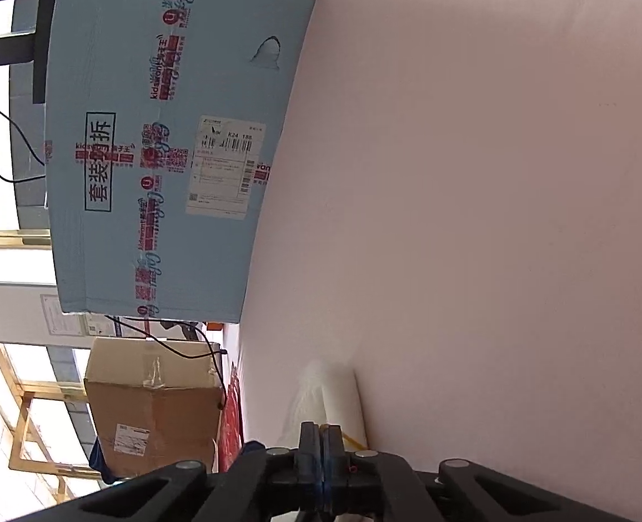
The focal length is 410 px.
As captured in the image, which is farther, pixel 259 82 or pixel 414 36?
pixel 259 82

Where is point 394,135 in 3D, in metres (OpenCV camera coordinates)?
(0.035, -0.062, 0.194)

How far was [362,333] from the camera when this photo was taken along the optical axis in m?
0.203

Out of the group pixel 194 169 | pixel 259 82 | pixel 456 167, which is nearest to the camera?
pixel 456 167

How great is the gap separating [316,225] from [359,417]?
0.499 ft

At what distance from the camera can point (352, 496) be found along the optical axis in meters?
0.088

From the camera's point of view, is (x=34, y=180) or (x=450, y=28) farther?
(x=34, y=180)

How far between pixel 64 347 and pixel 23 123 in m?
2.130

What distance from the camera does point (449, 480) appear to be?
3.03 inches

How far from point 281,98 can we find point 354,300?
306mm

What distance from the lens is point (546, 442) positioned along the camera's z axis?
86 mm

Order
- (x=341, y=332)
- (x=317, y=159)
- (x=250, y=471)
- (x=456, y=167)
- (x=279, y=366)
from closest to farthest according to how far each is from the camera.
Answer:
(x=250, y=471)
(x=456, y=167)
(x=341, y=332)
(x=317, y=159)
(x=279, y=366)

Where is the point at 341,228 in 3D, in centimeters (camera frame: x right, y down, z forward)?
(1.2, -1.9, 24.9)

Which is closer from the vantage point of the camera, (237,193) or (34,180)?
(237,193)

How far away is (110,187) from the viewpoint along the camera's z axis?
1.493 feet

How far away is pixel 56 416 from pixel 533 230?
4316 mm

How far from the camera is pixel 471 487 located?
0.071 m

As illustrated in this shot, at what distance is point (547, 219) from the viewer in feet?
0.327

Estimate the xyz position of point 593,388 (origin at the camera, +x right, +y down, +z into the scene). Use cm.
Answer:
(6.3, 2.6, 7.7)

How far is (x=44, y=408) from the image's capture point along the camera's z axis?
3130 mm

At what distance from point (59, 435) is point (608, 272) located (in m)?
4.573

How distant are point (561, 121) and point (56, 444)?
4705 mm

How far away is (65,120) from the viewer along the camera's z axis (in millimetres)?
393
